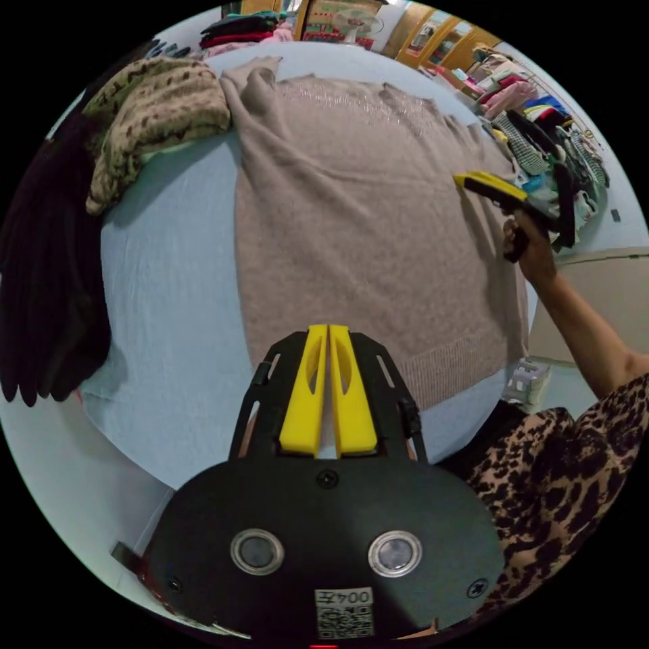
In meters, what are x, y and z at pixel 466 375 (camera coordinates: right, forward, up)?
(0.211, 0.235, -0.069)

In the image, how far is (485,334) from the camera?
23.8 centimetres

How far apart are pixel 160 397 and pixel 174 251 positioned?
176mm

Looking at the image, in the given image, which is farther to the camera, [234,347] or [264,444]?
[234,347]

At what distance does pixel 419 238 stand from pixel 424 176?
4.69 inches

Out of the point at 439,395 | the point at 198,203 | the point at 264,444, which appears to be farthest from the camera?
the point at 439,395

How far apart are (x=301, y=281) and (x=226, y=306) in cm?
8.3

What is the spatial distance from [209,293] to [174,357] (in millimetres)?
85

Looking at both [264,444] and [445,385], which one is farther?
[445,385]

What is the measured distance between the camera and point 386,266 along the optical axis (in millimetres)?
205

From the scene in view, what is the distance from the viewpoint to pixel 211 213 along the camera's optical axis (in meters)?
0.172

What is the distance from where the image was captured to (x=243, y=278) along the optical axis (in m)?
0.182

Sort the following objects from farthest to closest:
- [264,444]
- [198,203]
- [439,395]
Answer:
[439,395] > [198,203] > [264,444]

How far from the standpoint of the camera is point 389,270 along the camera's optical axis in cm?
20.6

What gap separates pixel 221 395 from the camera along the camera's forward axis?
18.6 cm

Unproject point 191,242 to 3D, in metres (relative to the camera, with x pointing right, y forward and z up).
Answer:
(-0.152, 0.171, 0.099)

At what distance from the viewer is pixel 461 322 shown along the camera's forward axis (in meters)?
0.227

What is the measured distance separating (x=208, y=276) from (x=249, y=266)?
4.7 centimetres

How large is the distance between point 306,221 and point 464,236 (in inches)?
9.18

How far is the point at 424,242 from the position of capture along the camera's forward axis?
212 millimetres

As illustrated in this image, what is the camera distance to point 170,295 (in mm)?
170

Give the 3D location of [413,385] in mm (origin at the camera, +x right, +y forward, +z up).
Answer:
(110, 219, -69)

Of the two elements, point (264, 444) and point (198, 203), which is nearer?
point (264, 444)
